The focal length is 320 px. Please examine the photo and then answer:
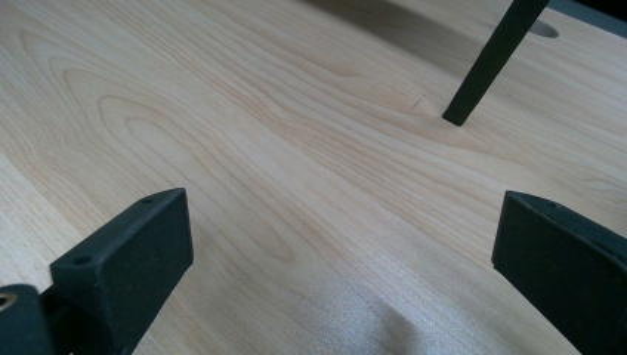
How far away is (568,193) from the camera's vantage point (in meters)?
0.21

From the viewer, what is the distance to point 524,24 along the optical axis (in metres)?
0.18

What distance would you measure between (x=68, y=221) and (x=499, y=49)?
0.24 meters

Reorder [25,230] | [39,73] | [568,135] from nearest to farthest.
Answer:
[25,230], [39,73], [568,135]

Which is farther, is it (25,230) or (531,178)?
(531,178)

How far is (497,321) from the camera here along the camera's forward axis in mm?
144

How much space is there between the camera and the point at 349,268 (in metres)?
0.15

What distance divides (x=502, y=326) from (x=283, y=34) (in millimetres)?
244

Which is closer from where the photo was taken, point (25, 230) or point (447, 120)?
point (25, 230)

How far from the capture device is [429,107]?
237 millimetres

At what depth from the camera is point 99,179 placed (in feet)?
0.50

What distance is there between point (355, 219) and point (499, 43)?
13.9 centimetres

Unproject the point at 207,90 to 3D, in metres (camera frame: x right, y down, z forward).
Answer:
(-0.066, -0.054, 0.202)

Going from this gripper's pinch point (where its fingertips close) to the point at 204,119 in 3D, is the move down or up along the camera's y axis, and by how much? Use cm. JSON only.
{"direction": "up", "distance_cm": 4.1}

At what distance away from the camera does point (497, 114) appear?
0.808 feet

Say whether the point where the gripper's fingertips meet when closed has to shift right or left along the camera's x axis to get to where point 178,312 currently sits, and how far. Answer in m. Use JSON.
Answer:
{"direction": "left", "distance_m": 0.061}

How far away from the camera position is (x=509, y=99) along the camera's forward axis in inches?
10.35

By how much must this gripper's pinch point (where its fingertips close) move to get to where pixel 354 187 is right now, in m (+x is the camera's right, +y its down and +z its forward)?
(0.014, -0.001, 0.067)

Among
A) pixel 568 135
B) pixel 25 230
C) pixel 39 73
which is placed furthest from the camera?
pixel 568 135

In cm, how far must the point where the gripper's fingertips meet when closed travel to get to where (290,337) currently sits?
6.0

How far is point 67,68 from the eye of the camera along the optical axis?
0.626 feet

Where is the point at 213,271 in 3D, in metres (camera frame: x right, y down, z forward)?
(-0.042, 0.040, 0.136)

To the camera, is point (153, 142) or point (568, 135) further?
point (568, 135)

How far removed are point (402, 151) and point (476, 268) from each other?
7.9 centimetres

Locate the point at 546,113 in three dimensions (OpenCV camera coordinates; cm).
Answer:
(19.5, -5.4, 26.7)

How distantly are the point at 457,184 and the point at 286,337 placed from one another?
0.437 ft

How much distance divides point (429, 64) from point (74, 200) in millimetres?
269
